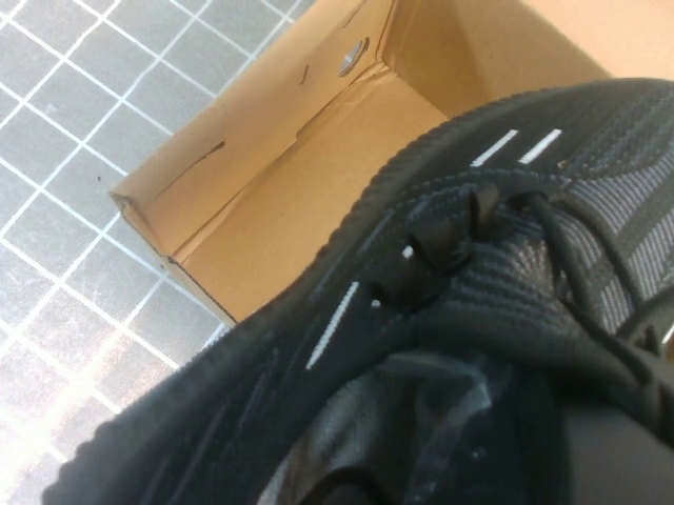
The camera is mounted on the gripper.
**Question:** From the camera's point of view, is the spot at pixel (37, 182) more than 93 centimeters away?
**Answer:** No

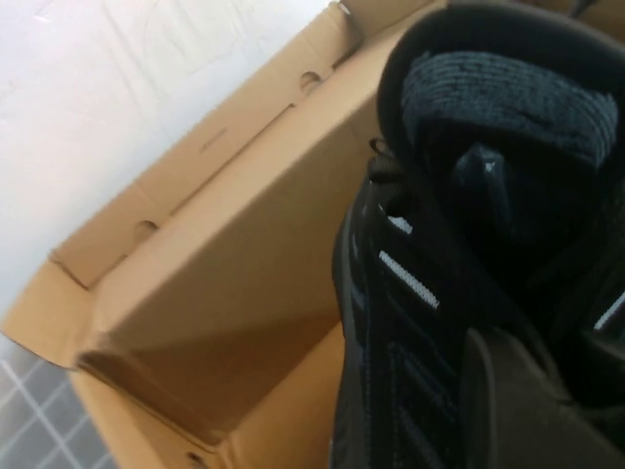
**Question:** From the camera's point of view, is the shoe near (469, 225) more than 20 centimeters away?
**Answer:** No

